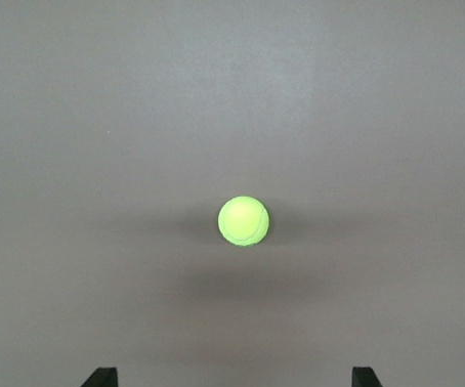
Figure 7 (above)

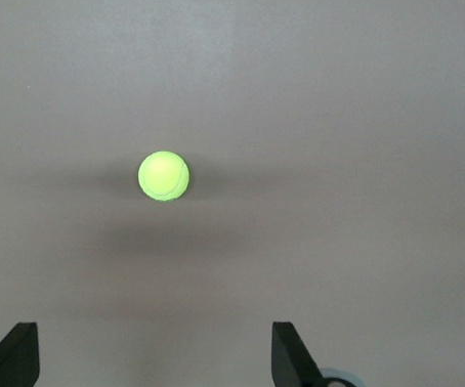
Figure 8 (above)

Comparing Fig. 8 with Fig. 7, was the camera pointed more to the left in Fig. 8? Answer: no
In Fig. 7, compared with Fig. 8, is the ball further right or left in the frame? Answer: right
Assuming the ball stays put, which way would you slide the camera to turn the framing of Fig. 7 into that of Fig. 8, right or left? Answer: right
